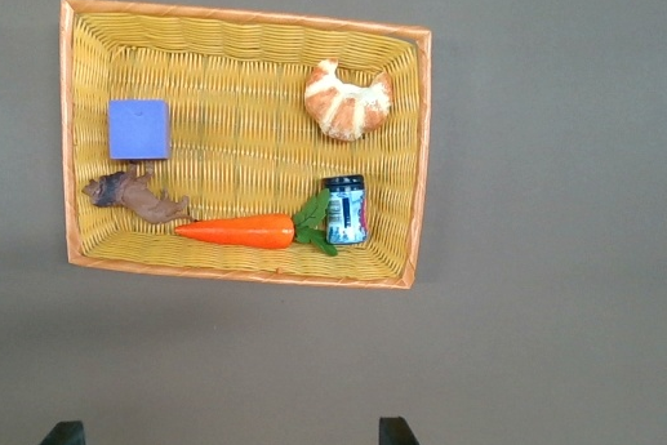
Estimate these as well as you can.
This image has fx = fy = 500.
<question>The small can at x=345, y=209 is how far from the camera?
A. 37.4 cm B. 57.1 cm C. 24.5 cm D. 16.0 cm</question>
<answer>B</answer>
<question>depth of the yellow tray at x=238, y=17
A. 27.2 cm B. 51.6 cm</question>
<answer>B</answer>
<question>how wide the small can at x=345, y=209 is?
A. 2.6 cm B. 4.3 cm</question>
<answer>B</answer>
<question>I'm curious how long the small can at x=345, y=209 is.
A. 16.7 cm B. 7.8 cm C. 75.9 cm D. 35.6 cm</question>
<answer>B</answer>
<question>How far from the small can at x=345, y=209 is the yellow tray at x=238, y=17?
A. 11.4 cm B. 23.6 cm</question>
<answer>B</answer>
